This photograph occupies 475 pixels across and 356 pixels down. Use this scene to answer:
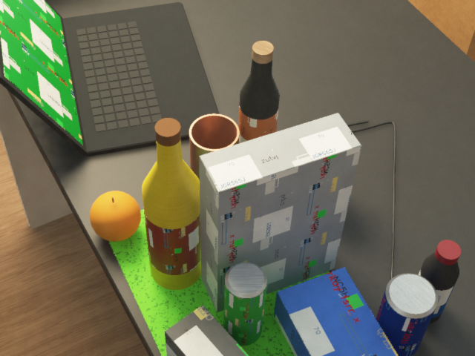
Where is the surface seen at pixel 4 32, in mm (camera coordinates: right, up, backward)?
(-354, 221, -1195)

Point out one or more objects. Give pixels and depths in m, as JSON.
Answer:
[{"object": "bottle", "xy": [172, 212], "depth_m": 0.983}]

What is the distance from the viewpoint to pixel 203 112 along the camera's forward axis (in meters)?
1.337

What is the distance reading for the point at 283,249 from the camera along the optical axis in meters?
1.051

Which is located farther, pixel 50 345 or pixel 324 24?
pixel 50 345

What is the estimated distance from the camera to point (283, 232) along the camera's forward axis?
40.07 inches

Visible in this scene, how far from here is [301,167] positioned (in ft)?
3.035

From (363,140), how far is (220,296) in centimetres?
40.7

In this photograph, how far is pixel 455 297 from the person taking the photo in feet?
3.723

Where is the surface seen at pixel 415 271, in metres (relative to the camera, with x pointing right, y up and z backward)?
(0.262, -0.137, -1.161)

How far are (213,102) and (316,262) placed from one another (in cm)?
37.5

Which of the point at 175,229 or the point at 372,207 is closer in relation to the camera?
the point at 175,229

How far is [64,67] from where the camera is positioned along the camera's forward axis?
4.477 ft

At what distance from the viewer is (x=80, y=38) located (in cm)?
144.6

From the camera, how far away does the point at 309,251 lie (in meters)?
1.083

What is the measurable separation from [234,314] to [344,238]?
26.1 centimetres

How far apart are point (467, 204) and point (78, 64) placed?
0.709m

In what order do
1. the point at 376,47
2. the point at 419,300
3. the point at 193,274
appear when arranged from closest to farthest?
the point at 419,300 → the point at 193,274 → the point at 376,47
